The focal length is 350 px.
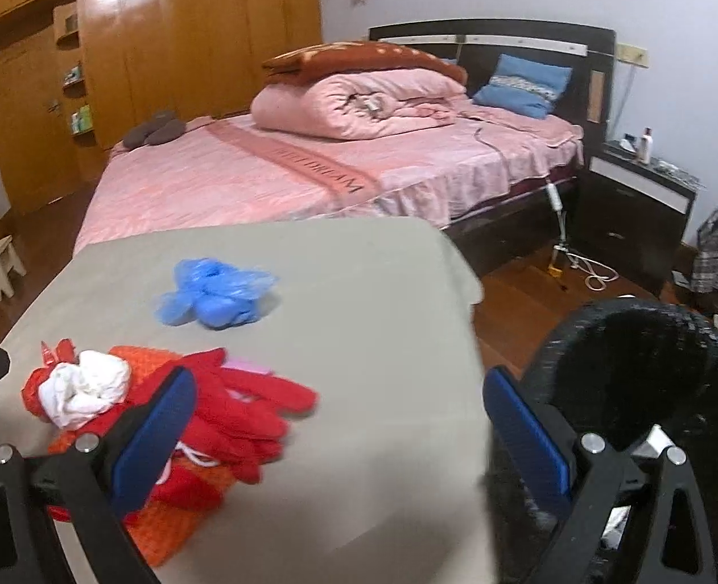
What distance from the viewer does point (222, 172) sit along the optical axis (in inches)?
34.75

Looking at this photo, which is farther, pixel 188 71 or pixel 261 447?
pixel 188 71

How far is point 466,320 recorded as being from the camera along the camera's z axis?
1.042 ft

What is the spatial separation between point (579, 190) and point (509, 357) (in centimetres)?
84.5

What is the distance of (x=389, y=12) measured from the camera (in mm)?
2019

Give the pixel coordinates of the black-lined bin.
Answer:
(681, 357)

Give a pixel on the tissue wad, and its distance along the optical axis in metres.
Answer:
[83, 385], 0.193 metres

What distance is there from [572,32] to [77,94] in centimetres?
369.4

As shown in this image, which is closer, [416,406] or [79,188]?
[416,406]

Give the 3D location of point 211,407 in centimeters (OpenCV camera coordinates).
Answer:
(-8.6, 7.0, 18.6)

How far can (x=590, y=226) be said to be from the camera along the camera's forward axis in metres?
1.229

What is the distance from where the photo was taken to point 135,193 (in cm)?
80.3

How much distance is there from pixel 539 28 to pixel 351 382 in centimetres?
195.9

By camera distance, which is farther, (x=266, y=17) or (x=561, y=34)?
(x=266, y=17)

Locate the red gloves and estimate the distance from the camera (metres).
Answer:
(248,414), 0.186 metres

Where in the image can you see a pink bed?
(283, 175)

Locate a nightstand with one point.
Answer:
(641,197)

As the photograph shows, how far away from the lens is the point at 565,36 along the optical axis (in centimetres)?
114.1

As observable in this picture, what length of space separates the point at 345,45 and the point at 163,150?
896mm

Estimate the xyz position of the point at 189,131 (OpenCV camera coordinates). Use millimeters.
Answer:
(-913, -861, 1579)

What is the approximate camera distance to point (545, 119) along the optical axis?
127.3cm

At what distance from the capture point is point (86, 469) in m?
0.052
